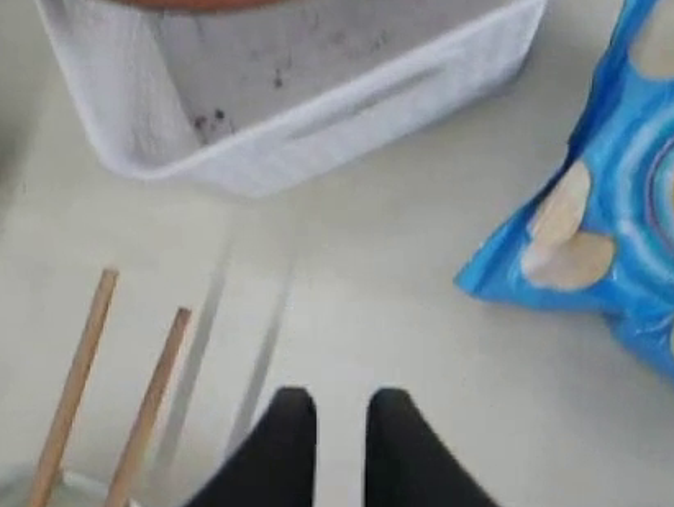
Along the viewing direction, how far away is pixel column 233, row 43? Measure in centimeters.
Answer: 32.7
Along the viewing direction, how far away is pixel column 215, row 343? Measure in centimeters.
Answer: 30.8
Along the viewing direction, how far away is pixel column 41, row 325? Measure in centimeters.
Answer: 32.3
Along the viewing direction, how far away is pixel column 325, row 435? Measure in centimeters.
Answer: 29.5
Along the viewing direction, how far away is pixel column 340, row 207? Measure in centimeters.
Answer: 30.7
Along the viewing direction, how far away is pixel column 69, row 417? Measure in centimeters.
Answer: 25.2
